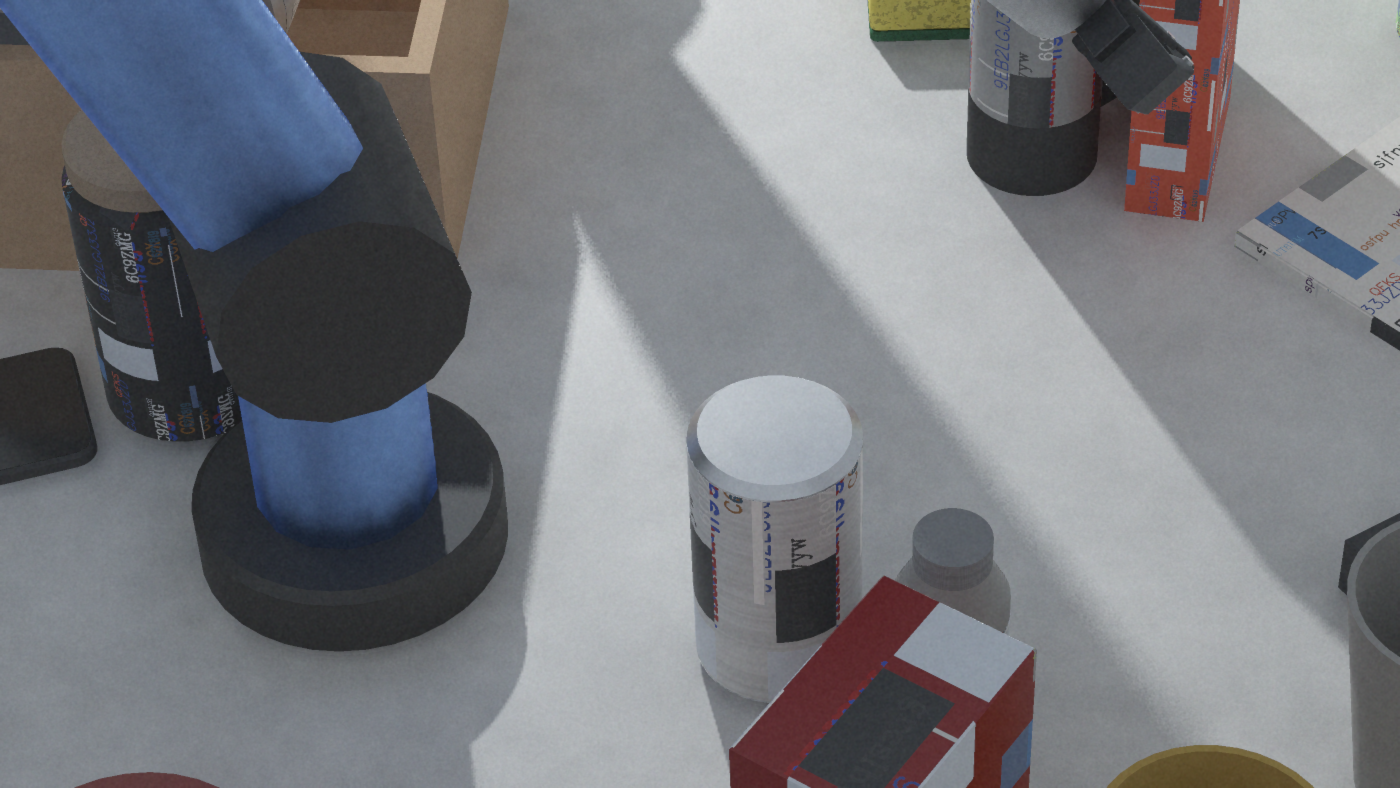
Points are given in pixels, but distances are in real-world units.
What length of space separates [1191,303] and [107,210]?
0.471 meters

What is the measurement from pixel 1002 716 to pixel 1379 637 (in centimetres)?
21.0

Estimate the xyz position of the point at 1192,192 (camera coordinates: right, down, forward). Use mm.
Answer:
(219, -90, 1530)

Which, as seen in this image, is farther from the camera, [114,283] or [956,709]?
[114,283]

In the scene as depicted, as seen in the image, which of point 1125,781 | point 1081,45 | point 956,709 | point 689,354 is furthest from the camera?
point 689,354

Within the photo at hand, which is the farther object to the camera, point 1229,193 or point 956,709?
point 1229,193

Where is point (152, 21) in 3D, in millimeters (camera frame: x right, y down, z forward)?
(-185, -126, 1165)

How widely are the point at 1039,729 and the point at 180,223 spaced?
38.2 cm

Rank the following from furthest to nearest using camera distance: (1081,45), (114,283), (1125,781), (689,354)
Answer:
(689,354) → (114,283) → (1081,45) → (1125,781)

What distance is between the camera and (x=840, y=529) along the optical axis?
128.8cm

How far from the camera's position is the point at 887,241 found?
1.539m

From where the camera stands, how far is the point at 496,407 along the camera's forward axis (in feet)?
4.824

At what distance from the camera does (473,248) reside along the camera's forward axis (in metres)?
1.544

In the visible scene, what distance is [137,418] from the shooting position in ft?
4.757

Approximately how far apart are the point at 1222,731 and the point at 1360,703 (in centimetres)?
8.3

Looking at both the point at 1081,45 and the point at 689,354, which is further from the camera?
the point at 689,354

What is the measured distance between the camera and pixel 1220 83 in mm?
1510

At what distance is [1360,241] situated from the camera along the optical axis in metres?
1.516

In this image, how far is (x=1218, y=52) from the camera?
147.3cm

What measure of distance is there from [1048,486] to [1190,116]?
189 mm

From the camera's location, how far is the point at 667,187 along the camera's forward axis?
156.9 centimetres

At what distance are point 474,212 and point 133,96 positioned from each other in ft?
1.274

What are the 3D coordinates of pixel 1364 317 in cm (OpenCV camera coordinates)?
(28.7, -3.3, 148.5)
